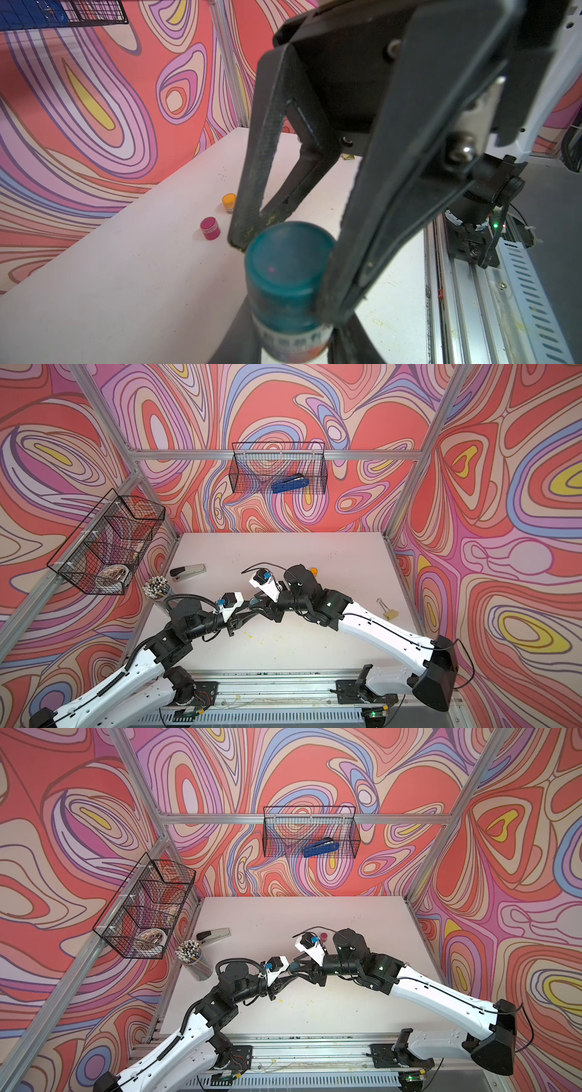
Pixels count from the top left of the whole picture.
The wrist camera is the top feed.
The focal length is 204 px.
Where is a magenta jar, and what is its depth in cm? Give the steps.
Position in the image: (210, 228)
Edge pixels: (205, 218), (215, 238)
Size in the image = sqrt((215 - 205)^2 + (238 - 218)^2) = 22 px
True size ≈ 4.5 cm
Distance from the camera = focal length * true size / size in the image = 204 * 4.5 / 22 = 41.7 cm
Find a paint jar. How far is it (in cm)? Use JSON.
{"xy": [291, 315], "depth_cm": 6.0}
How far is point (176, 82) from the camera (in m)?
0.64
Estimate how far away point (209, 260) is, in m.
0.40
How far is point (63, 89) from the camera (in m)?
0.43
